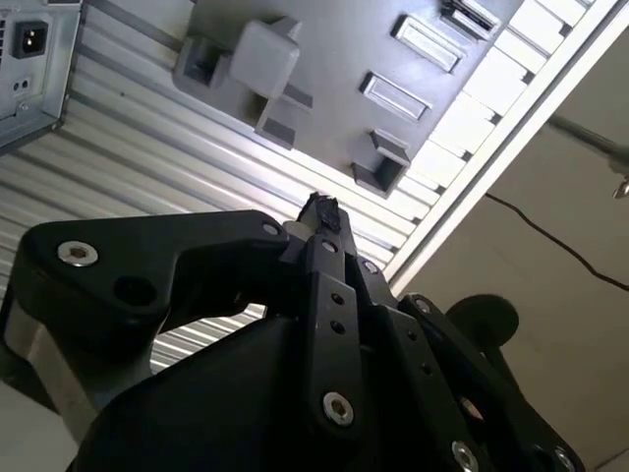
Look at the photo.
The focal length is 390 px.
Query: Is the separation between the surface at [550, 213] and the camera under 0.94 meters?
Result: nope
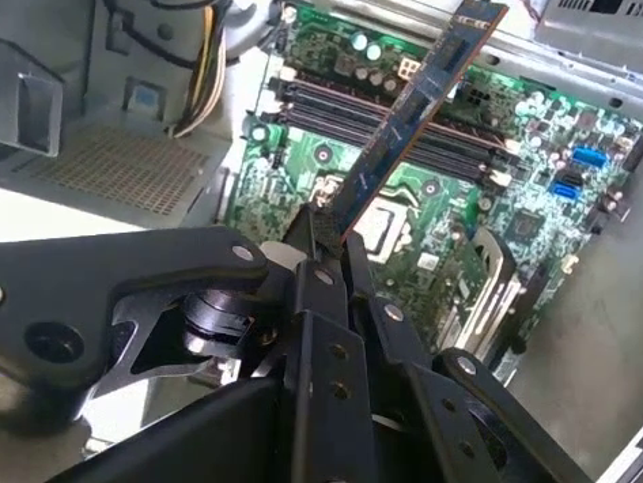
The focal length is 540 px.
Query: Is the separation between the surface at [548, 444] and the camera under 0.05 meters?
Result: nope
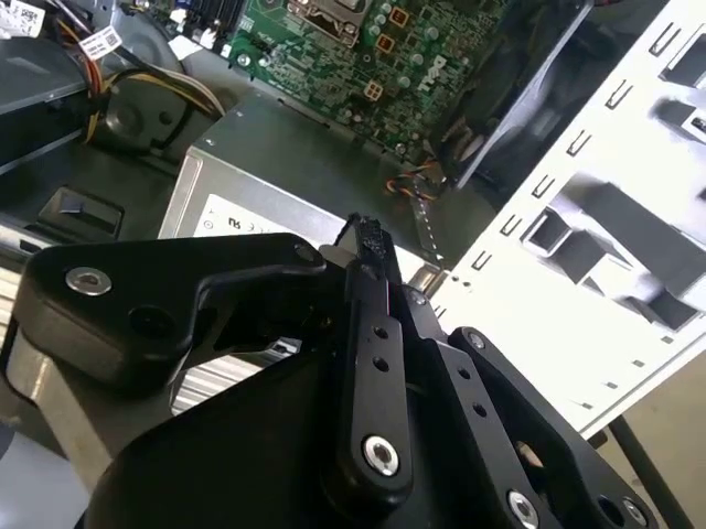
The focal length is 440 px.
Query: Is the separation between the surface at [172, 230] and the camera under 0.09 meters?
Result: nope
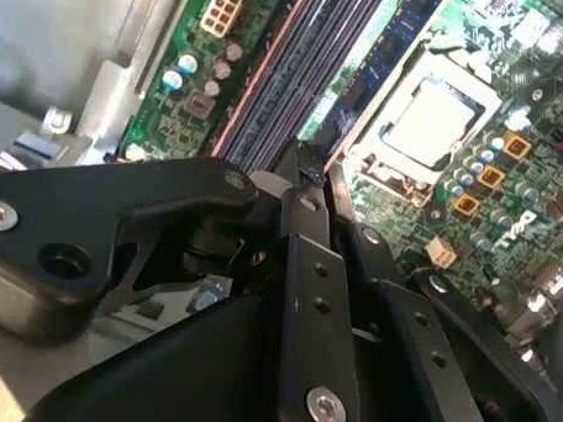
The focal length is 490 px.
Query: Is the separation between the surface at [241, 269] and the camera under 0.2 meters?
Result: yep
